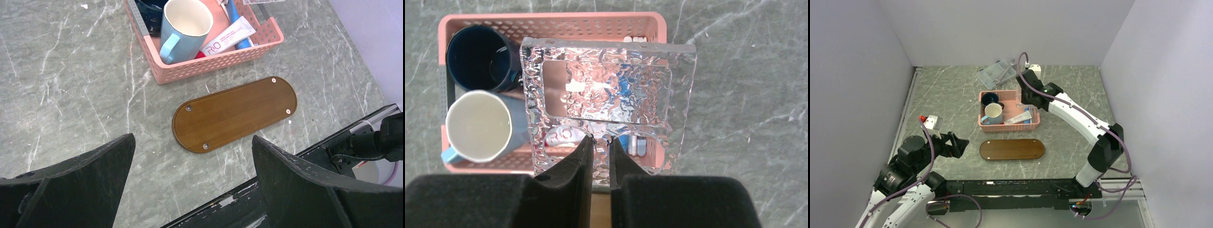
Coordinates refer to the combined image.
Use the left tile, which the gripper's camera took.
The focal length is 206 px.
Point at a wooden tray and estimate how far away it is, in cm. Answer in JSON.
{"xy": [235, 114], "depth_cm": 41.2}
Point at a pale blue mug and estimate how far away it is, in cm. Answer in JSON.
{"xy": [187, 19], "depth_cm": 34.7}
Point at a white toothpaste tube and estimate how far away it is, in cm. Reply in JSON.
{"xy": [227, 37], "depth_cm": 44.5}
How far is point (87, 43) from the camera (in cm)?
37.9
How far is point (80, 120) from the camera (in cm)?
33.6
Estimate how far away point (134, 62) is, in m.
0.400
